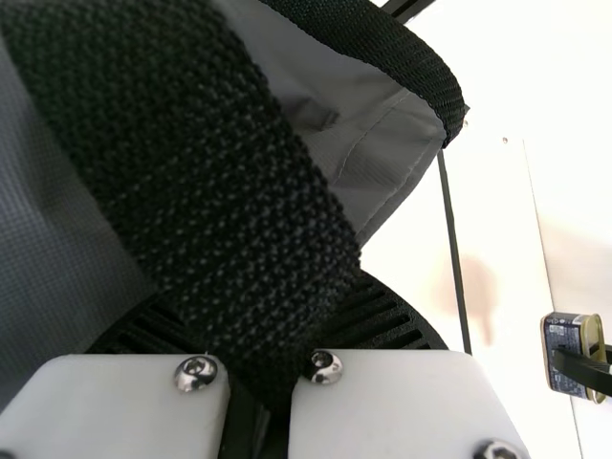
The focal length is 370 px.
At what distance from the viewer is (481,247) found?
55.8 cm

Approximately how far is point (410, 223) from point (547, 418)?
15.97 inches

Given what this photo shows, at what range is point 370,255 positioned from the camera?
1.370ft

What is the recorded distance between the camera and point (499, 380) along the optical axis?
1.710 feet

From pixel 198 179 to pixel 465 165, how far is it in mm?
576

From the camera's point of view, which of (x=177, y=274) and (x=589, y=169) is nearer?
(x=177, y=274)

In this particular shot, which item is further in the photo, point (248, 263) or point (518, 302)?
point (518, 302)

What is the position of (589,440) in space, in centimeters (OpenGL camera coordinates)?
(46.2, -35.3, -60.4)

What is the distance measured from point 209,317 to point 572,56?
59.2cm

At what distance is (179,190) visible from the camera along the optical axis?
70 mm

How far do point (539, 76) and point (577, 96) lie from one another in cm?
11.5

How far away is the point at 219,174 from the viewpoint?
0.07m

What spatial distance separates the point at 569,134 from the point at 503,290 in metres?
0.33

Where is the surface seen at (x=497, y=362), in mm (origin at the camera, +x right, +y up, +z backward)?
(272, -197, -524)

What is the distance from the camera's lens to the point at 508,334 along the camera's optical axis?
0.55m

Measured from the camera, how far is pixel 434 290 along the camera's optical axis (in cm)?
47.3

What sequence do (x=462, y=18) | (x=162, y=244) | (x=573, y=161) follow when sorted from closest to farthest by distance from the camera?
(x=162, y=244), (x=462, y=18), (x=573, y=161)

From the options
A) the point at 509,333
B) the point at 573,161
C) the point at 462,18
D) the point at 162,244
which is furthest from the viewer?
the point at 573,161

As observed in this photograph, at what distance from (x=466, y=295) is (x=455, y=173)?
0.586 ft

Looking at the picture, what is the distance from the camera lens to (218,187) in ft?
0.23

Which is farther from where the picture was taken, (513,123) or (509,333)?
(513,123)

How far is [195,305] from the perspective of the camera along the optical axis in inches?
2.73

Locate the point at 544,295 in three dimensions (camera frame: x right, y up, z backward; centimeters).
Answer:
(42.2, -12.6, -65.4)
